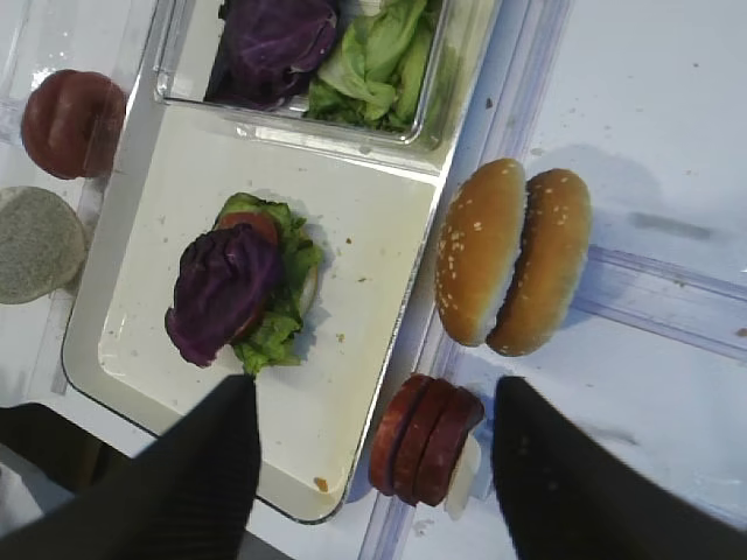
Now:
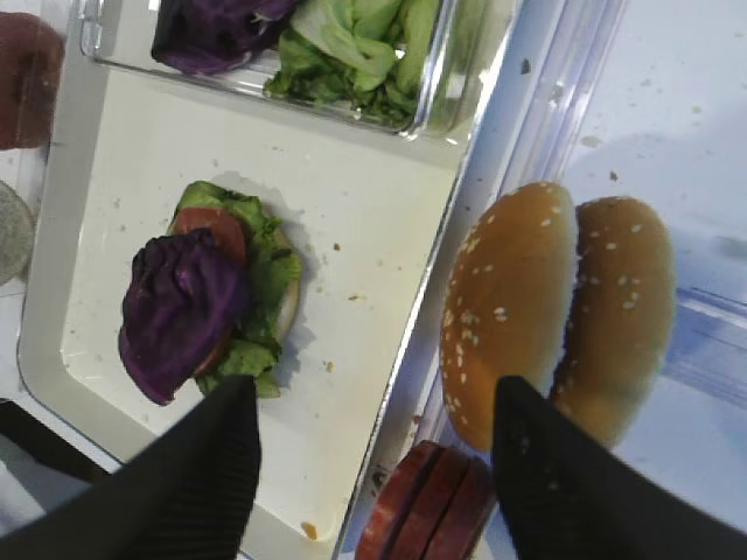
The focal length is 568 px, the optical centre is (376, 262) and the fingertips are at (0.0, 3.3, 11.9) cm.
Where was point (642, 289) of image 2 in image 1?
[569, 213]
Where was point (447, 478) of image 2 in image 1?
[440, 393]
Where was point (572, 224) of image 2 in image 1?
[523, 174]
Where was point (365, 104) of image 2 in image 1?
[373, 128]
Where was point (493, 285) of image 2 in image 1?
[472, 210]
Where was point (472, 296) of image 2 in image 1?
[458, 221]
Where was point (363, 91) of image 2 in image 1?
[371, 120]
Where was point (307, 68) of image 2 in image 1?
[329, 105]
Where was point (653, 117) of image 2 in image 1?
[578, 133]
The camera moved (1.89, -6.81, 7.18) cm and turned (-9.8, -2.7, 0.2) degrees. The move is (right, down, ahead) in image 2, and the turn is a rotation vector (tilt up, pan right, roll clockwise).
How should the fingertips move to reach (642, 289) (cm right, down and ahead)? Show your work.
Match in image 1: (569, 213)
Lens distortion: small
Without the rotation = (569, 213) rotated by (9.8, 2.7, -0.2) degrees = (606, 110)
Shift in y = 110 - 289 = -179 px
Pixels from centre = 110 - 262 = -152 px
Depth = (focal length * move down - pixels from centre * move ahead) / shift = (568 * (-6.81) - (-152) * 7.18) / (-179) = (-3868.08 - (-1091.36)) / (-179) = -2776.72 / (-179) = 15.5 cm
Right of the camera = (x - centre x) * depth / focal length = (642 - 376) * 15.5 / 568 = 7.3 cm
Down from the camera = (y - centre y) * depth / focal length = (289 - 262) * 15.5 / 568 = 0.7 cm
Offset = (right, down, depth) - fingertips = (7.3, 0.7, 15.5) - (0.0, 3.3, 11.9) = (7.3, -2.6, 3.6) cm
Would the fingertips close on that exact spot? no
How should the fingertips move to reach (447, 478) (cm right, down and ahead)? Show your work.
Match in image 1: (440, 393)
Lens distortion: small
Without the rotation = (440, 393) rotated by (9.8, 2.7, -0.2) degrees = (466, 294)
Shift in y = 294 - 478 = -184 px
Pixels from centre = 294 - 262 = 32 px
Depth = (focal length * move down - pixels from centre * move ahead) / shift = (568 * (-6.81) - 32 * 7.18) / (-184) = (-3868.08 - 229.76) / (-184) = -4097.84 / (-184) = 22.3 cm
Right of the camera = (x - centre x) * depth / focal length = (447 - 376) * 22.3 / 568 = 2.8 cm
Down from the camera = (y - centre y) * depth / focal length = (478 - 262) * 22.3 / 568 = 8.5 cm
Offset = (right, down, depth) - fingertips = (2.8, 8.5, 22.3) - (0.0, 3.3, 11.9) = (2.8, 5.2, 10.4) cm
Would the fingertips close on that exact spot? no
